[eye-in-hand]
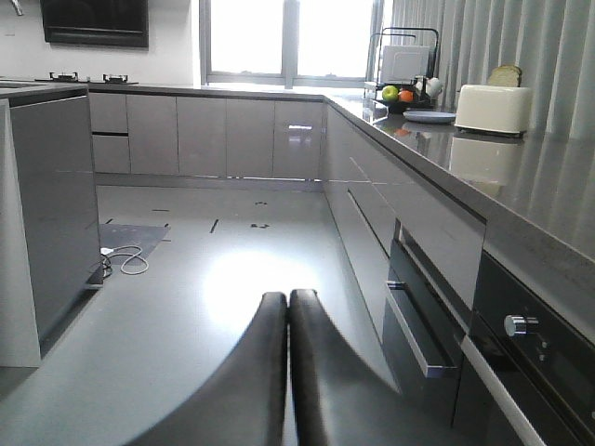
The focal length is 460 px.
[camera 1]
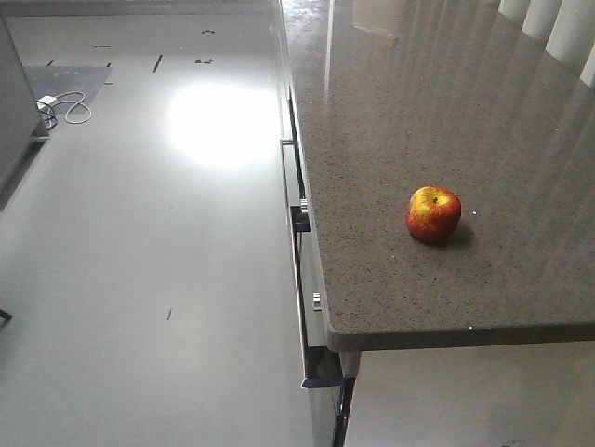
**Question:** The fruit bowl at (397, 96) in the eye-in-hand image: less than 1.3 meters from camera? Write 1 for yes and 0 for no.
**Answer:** 0

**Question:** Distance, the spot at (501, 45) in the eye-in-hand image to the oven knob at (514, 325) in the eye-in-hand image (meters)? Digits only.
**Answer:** 1.72

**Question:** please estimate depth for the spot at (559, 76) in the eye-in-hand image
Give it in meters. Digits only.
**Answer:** 1.61

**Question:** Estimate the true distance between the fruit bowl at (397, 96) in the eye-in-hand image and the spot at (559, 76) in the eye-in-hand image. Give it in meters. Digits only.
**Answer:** 0.74

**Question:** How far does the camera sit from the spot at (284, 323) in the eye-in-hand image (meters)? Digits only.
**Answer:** 0.10

